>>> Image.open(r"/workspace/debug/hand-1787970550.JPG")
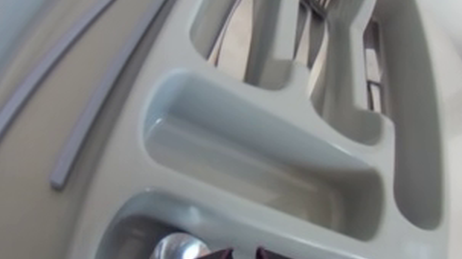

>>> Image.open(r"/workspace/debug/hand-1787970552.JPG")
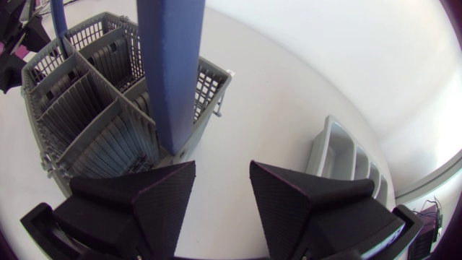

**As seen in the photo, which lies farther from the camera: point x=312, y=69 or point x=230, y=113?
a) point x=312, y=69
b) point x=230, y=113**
a) point x=312, y=69

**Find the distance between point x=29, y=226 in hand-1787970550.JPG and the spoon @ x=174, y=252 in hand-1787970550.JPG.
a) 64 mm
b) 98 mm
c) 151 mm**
a) 64 mm

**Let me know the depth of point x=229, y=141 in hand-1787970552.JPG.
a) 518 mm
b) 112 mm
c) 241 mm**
c) 241 mm

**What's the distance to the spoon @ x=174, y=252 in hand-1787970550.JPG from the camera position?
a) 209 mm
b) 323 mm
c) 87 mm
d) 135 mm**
d) 135 mm

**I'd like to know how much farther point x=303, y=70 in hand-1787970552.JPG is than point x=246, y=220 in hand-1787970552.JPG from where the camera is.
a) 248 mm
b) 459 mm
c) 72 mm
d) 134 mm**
a) 248 mm

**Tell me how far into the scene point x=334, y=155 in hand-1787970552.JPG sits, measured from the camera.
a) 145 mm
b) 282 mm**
b) 282 mm

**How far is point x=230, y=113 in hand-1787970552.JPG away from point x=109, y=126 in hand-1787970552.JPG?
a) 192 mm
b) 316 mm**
a) 192 mm

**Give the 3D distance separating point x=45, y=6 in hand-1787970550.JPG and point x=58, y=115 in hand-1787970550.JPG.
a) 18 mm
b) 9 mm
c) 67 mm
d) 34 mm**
c) 67 mm

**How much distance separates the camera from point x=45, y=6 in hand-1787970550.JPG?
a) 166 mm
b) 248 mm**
a) 166 mm

